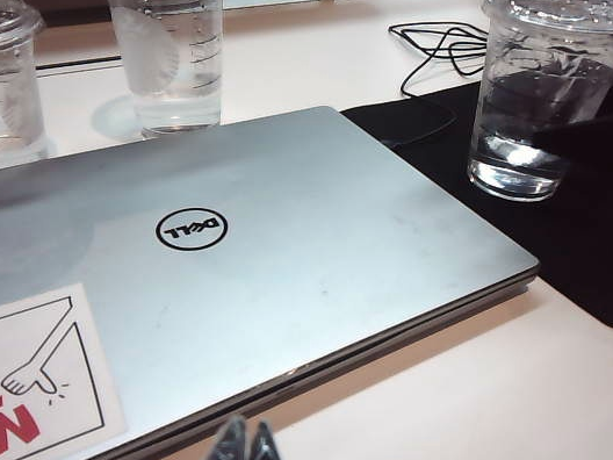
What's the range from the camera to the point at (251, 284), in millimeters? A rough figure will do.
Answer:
About 270 millimeters.
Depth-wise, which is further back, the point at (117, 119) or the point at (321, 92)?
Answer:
The point at (321, 92) is more distant.
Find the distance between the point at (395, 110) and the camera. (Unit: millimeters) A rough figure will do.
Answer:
Close to 483 millimeters.
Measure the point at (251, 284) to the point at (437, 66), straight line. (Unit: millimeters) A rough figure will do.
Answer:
They're about 421 millimeters apart.
